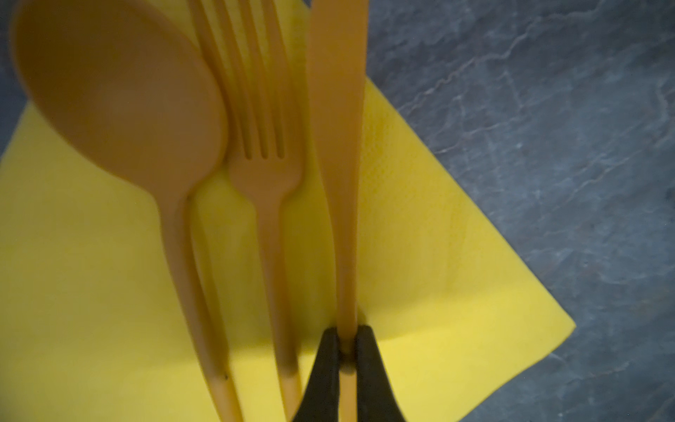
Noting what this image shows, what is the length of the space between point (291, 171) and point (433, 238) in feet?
0.18

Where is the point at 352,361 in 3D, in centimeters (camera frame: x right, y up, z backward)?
(0.4, -5.6, -9.2)

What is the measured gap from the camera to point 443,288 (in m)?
0.10

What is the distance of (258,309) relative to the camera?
91 millimetres

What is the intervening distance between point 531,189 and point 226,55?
0.353ft

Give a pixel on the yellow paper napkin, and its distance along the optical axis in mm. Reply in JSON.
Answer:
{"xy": [438, 256], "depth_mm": 92}

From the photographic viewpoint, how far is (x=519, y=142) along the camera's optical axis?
0.08 metres

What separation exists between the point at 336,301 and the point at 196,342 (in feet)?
0.18

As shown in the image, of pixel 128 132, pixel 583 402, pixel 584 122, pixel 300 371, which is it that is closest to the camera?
pixel 128 132

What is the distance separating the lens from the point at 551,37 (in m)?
0.07

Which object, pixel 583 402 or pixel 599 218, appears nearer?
pixel 599 218

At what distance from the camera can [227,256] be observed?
0.08 meters

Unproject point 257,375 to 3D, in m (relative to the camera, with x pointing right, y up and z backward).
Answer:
(-0.036, -0.067, -0.102)

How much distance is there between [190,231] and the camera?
77 mm

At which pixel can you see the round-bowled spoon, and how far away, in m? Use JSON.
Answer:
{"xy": [121, 91], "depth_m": 0.058}

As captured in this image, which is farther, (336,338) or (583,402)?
(583,402)

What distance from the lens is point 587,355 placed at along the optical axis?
12.0 centimetres

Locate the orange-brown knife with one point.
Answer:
(338, 146)

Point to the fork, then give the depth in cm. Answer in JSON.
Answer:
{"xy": [264, 172], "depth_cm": 7.1}

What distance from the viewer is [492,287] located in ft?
0.33

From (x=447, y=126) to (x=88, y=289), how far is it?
5.20 inches
